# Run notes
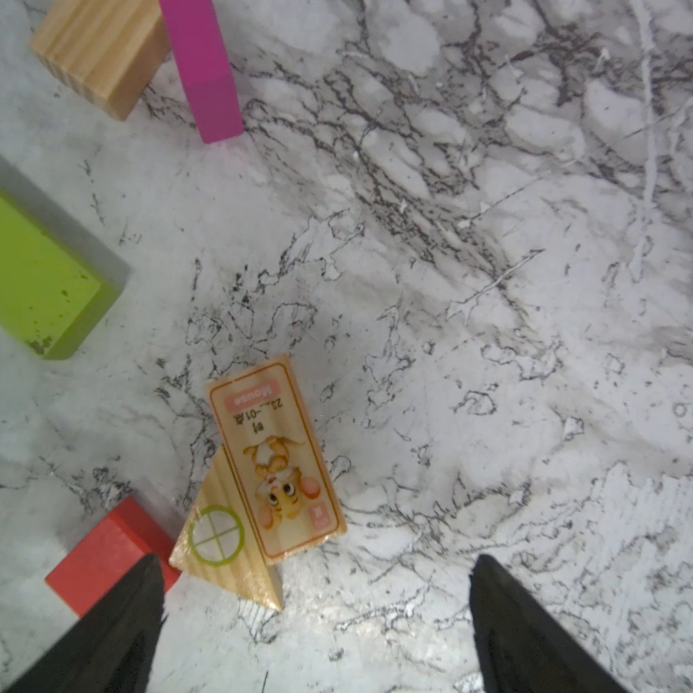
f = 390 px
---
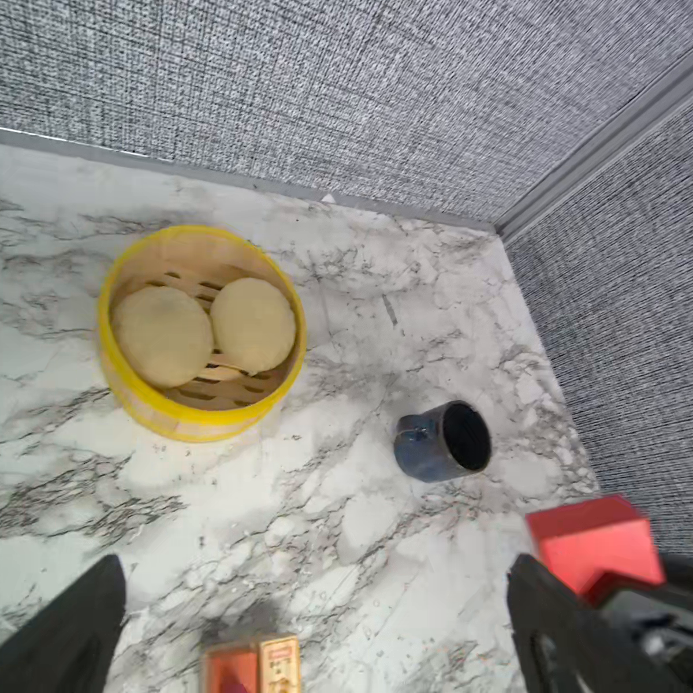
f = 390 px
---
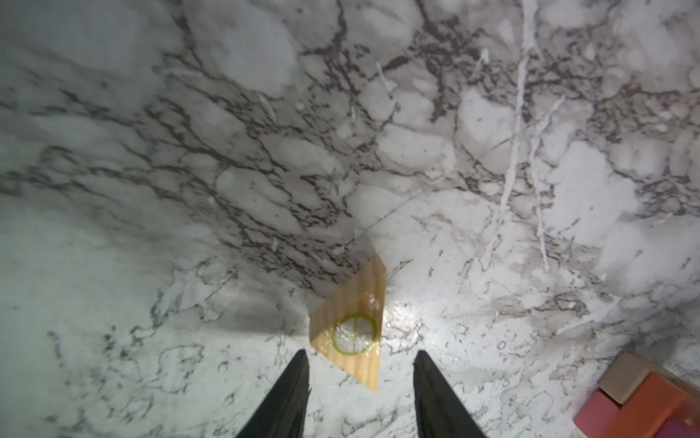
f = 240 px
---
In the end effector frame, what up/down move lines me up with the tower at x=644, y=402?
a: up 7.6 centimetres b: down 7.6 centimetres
b
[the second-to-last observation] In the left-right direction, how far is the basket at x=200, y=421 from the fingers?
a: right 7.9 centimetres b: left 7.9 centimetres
b
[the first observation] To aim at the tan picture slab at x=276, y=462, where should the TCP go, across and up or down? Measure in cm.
left 1.1 centimetres; up 0.0 centimetres
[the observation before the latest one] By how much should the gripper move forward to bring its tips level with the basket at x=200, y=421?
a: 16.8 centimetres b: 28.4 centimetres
a
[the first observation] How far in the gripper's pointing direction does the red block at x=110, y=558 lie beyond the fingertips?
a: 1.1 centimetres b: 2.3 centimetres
b
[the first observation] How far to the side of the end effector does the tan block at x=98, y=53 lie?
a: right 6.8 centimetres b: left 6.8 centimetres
b
